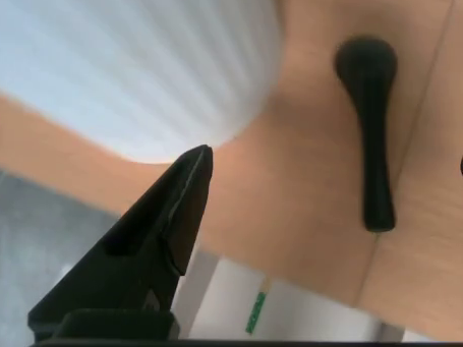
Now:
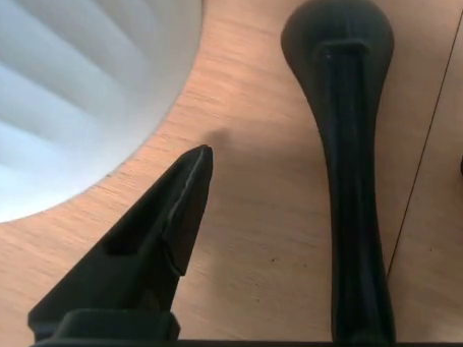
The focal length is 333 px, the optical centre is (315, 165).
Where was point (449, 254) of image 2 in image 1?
[426, 181]
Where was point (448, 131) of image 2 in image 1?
[428, 115]
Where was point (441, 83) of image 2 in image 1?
[425, 87]
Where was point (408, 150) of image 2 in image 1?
[405, 125]
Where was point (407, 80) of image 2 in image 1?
[405, 85]
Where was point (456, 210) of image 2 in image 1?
[431, 158]
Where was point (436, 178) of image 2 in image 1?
[420, 141]
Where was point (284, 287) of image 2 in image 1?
[337, 197]
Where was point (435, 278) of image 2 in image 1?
[418, 193]
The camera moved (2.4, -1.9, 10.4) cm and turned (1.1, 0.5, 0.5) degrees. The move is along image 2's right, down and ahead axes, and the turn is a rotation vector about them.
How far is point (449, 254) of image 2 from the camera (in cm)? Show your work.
Same point in image 1: (426, 181)
Lens distortion: small
With the camera's turn undone = (426, 181) rotated by (-1.1, -0.5, -0.5) degrees = (423, 186)
Shift in y = 186 - 254 = -68 px
Pixels from centre = 186 - 165 = 21 px
Depth = (focal length * move down - pixels from centre * move ahead) / shift = (333 * (-1.9) - 21 * 10.4) / (-68) = (-632.7 - 218.4) / (-68) = -851.1 / (-68) = 12.5 cm
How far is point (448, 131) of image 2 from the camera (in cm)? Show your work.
Same point in image 1: (428, 115)
Lens distortion: small
With the camera's turn undone = (428, 115) rotated by (-1.1, -0.5, -0.5) degrees = (424, 121)
Shift in x = 424 - 448 = -24 px
Pixels from centre = 424 - 315 = 109 px
Depth = (focal length * move right - pixels from centre * move ahead) / shift = (333 * 2.4 - 109 * 10.4) / (-24) = (799.2 - 1133.6) / (-24) = -334.4 / (-24) = 13.9 cm
